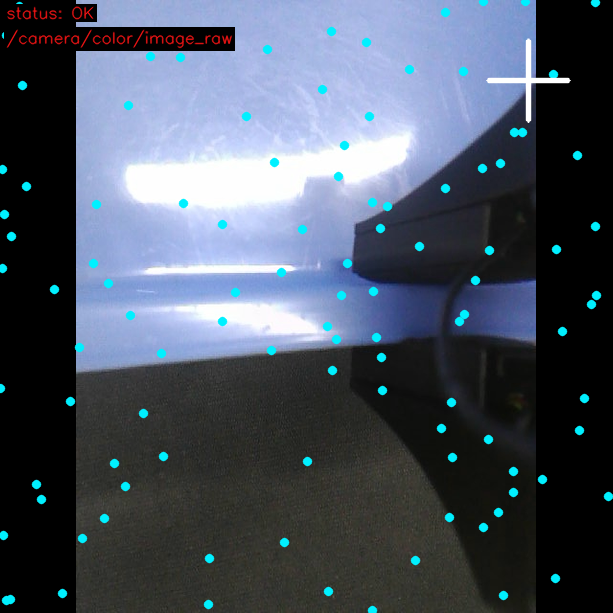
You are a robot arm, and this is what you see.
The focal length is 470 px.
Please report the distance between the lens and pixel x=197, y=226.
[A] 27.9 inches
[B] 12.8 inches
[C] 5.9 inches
[C]
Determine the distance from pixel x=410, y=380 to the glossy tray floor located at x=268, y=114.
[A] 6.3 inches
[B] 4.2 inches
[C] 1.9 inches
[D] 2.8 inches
[B]
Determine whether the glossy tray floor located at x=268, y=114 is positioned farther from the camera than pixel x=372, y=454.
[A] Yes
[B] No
[B]
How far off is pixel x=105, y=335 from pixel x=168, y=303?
0.6 inches
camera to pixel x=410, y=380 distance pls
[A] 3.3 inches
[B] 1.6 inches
[A]
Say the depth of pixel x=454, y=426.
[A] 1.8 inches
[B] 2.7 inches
[B]
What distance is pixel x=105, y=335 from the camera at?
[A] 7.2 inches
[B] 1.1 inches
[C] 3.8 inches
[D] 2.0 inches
[C]
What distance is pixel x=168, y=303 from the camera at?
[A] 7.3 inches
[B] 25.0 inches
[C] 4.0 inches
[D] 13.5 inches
[C]
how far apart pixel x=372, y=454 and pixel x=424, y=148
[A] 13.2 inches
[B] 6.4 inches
[B]
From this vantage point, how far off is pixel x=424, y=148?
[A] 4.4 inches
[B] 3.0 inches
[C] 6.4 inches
[C]
